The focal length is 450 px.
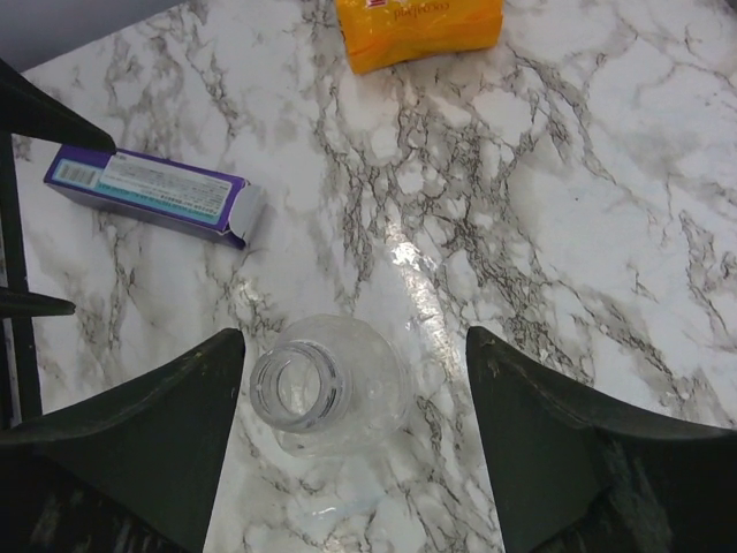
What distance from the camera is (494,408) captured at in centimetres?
11.5

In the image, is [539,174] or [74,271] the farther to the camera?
[74,271]

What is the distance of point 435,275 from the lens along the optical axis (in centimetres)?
35.4

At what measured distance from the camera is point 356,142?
395 millimetres

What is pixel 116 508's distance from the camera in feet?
0.248

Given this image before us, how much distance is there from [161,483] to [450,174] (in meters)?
0.328

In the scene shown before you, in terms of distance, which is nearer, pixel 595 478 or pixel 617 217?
pixel 595 478

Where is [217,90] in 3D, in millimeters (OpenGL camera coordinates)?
(-149, 182, -435)

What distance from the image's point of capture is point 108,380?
1.227 feet

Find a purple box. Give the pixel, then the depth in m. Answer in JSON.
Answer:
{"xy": [156, 190], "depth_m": 0.367}

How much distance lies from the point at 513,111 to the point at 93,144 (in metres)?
0.311

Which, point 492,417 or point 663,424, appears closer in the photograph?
point 663,424

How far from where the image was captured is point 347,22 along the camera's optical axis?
363 mm

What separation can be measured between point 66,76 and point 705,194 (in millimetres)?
609

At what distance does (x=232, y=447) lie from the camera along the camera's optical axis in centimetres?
34.4

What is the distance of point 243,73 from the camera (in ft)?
1.427

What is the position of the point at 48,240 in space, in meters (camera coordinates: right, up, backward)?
(-0.304, 0.036, -0.420)

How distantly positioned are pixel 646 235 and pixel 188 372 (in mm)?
345
